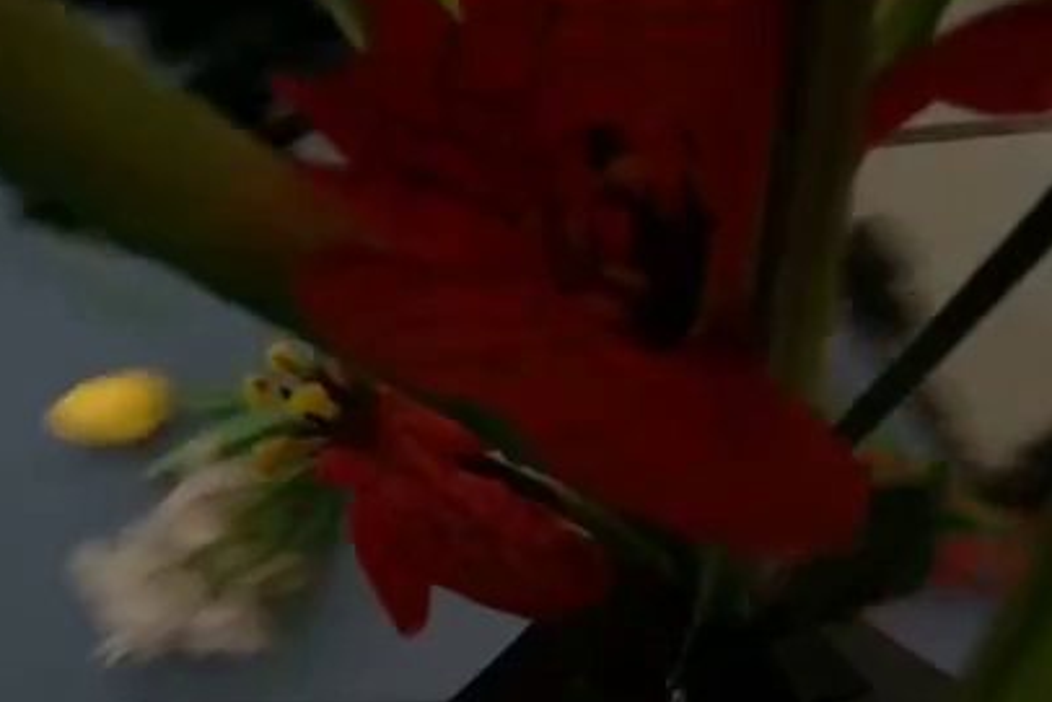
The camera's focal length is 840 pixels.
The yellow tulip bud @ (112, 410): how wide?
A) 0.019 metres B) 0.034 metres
B) 0.034 metres
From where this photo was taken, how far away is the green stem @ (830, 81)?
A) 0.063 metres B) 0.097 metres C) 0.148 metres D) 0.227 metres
A) 0.063 metres
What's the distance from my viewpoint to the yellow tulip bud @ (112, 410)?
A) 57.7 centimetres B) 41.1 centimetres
B) 41.1 centimetres
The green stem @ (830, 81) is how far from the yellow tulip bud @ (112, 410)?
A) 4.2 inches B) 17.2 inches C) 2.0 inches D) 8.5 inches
B) 17.2 inches
